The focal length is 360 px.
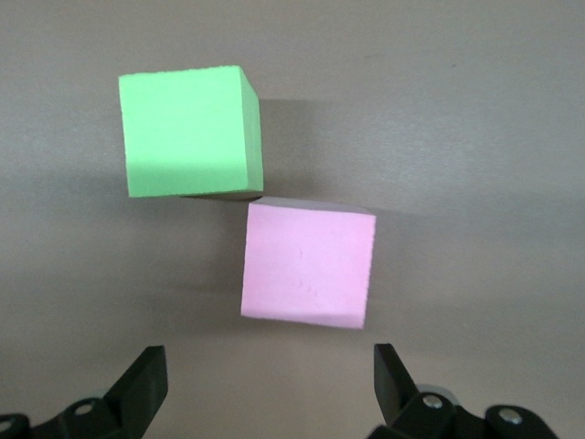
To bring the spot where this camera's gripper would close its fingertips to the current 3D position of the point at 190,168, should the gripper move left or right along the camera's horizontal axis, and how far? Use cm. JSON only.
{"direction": "left", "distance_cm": 4.1}

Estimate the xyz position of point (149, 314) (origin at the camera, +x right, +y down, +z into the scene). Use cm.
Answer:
(-10.1, 6.5, 24.4)

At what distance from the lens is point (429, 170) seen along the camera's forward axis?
226 mm

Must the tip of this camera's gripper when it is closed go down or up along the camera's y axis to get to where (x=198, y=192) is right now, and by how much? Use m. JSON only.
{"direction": "up", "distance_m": 0.074}

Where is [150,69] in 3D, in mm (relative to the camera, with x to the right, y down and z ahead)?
(-92, -96, 224)

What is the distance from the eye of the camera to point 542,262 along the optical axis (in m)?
0.231

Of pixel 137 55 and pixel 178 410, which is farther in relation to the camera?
pixel 178 410

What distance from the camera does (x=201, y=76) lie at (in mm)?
171

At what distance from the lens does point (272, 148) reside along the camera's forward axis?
0.228 metres

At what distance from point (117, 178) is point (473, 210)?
0.769ft

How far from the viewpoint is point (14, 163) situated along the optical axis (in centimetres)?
23.4

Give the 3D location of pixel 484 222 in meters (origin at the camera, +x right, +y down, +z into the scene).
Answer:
(0.124, 0.001, 0.229)

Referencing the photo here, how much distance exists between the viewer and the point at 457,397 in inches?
9.61

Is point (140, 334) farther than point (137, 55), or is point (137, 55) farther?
point (140, 334)

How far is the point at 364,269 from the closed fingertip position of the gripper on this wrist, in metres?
0.058

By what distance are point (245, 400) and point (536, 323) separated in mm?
206

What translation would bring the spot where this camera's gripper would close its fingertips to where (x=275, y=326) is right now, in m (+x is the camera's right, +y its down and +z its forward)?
(-0.002, 0.012, 0.078)

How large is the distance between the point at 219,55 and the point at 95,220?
13.7cm

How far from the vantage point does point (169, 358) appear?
0.247 metres

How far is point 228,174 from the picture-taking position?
6.86 inches

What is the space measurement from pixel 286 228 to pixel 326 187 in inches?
2.58

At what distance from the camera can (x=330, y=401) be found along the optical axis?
0.247 meters

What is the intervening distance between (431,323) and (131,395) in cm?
19.1

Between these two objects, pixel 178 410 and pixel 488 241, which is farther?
pixel 178 410

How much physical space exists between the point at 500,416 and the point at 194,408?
21.6 centimetres
